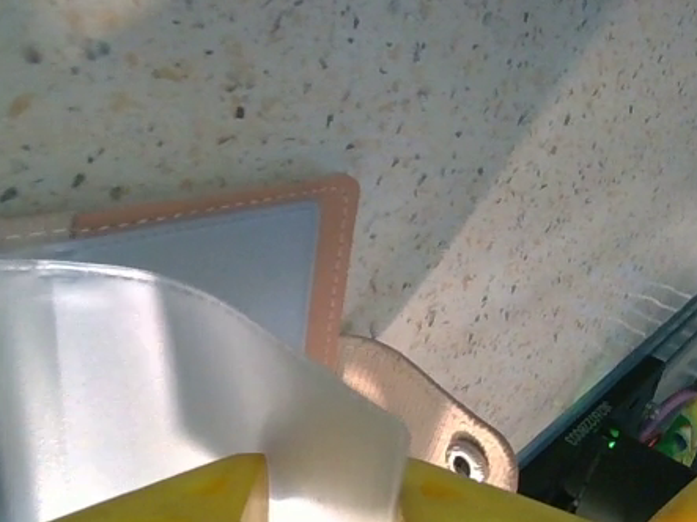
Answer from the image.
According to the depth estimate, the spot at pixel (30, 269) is 8.3 cm from the camera.
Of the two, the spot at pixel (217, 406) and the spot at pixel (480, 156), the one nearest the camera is the spot at pixel (217, 406).
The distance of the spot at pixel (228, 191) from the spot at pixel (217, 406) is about 3.8 cm.
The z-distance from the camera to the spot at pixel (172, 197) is 10.1 cm.
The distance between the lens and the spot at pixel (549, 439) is 31.2 cm.
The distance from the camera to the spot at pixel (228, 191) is 10.9 cm.
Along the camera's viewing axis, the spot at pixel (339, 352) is 15.1 cm out.
